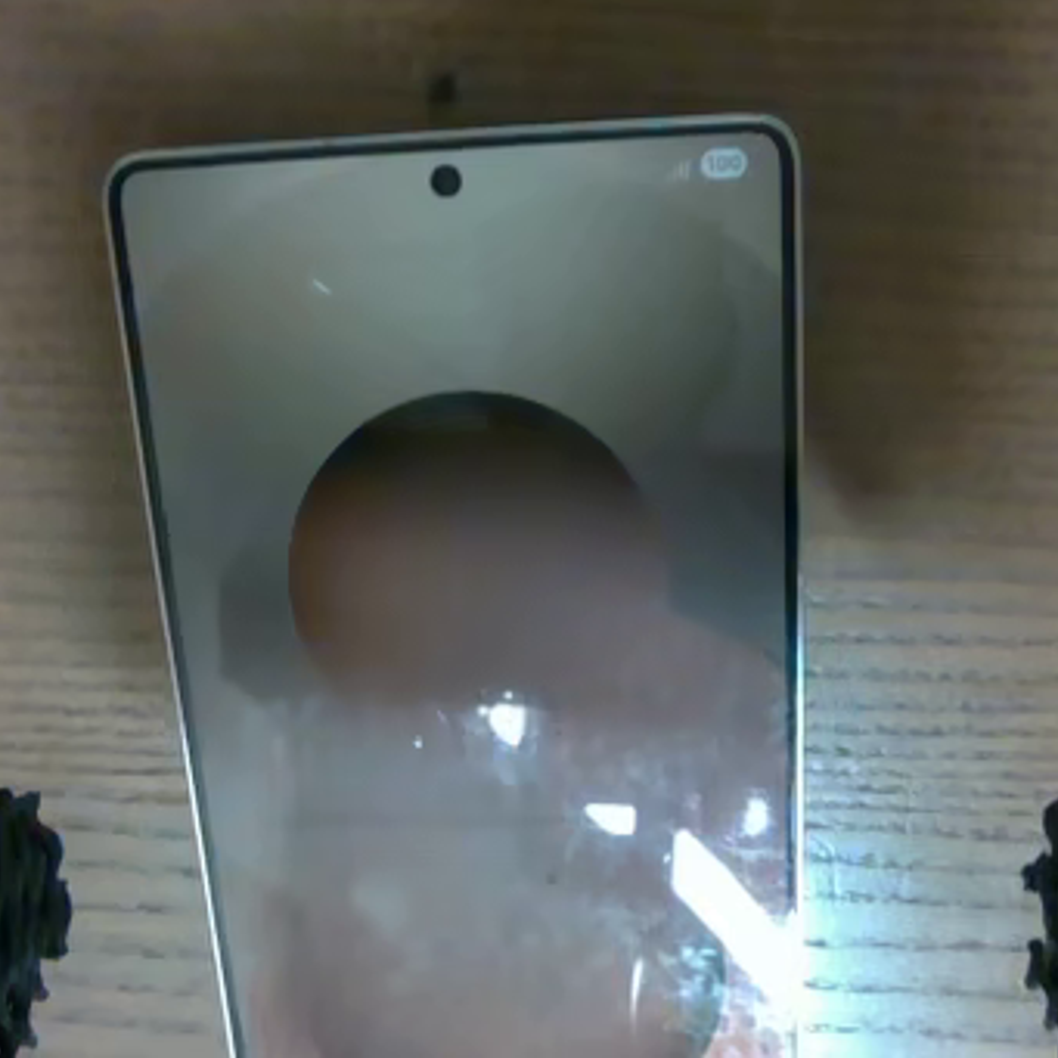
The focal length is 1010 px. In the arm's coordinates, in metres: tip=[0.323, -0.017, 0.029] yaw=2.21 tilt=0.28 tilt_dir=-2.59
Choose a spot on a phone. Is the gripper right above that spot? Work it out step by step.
Phone: pixel (473, 597)
Going straight down, the gripper lands at: (555, 724)
Gap right in the picture ~ -0.009 m
Gap up in the picture ~ 0.016 m
Picture right, in the arm's axes = (cos(yaw), sin(yaw)) = (cos(2.21), sin(2.21)) = (-0.597, 0.803)
Picture up, in the arm's axes = (-sin(yaw), cos(yaw)) = (-0.803, -0.597)
Move = gap right * picture right + gap up * picture up = -0.009 * (-0.597, 0.803) + 0.016 * (-0.803, -0.597) = (-0.007, -0.017) m
Goal = tip + move = (0.323, -0.017) + (-0.007, -0.017) = (0.316, -0.034) m
Distance to move = sqrt((-0.007)**2 + (-0.017)**2) = 0.018 m
Lined up (within 0.02 m)? 0.018 < 0.02, so yes
